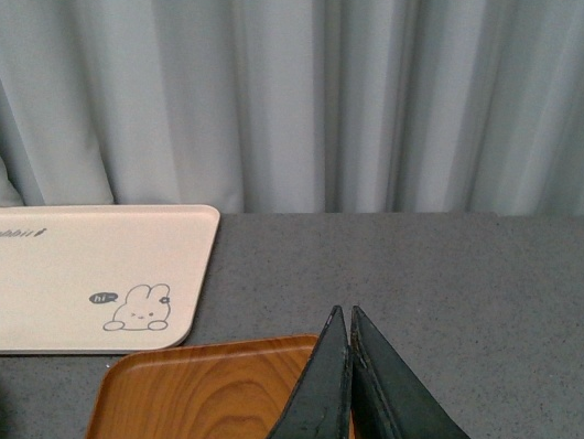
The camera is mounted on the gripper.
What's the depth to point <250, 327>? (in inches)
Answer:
18.4 inches
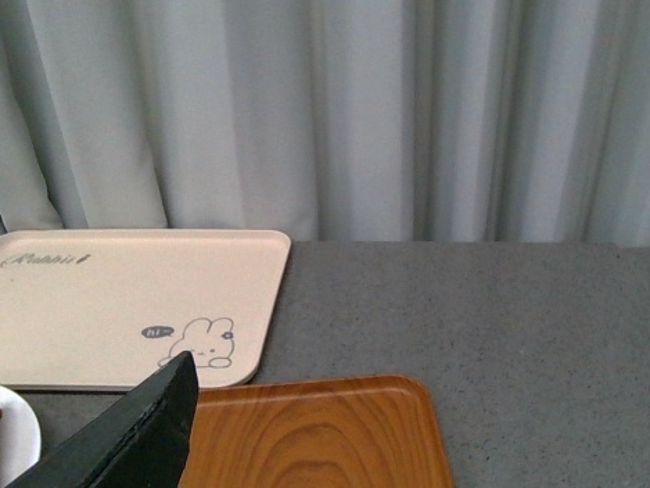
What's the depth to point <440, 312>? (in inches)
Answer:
22.4 inches
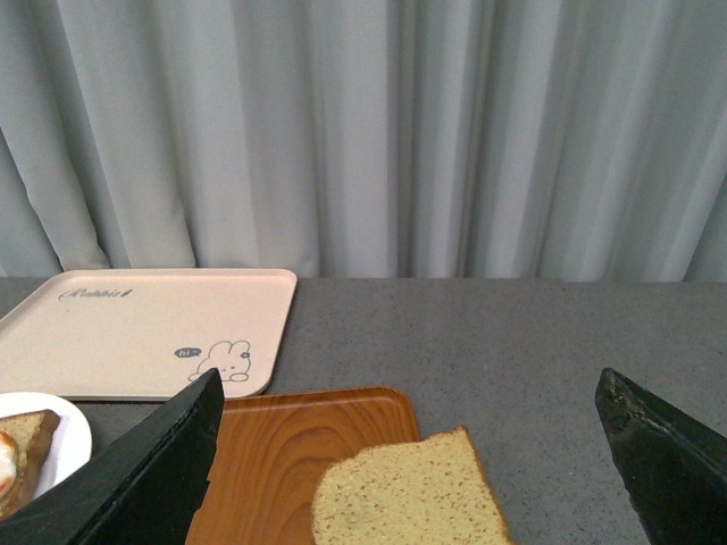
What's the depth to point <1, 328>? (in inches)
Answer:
23.2 inches
